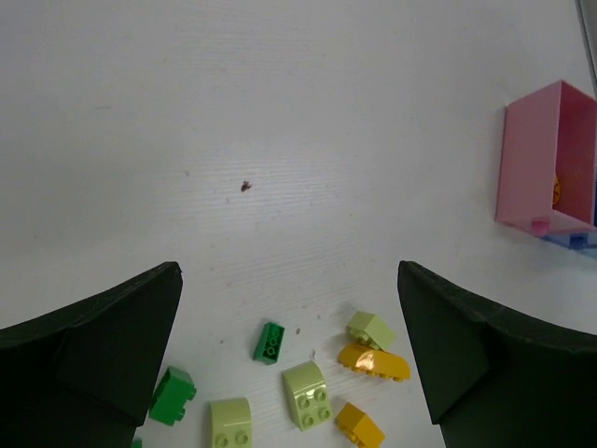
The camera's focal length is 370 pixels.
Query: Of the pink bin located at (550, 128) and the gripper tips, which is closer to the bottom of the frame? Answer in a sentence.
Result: The gripper tips are nearer the bottom of the frame than the pink bin located at (550, 128).
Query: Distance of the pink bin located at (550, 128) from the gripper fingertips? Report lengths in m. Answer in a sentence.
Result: Right now, the pink bin is 0.416 m from the gripper tips.
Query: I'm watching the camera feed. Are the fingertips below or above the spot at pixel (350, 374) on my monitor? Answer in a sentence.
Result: The fingertips appear above the spot at pixel (350, 374) in the photo.
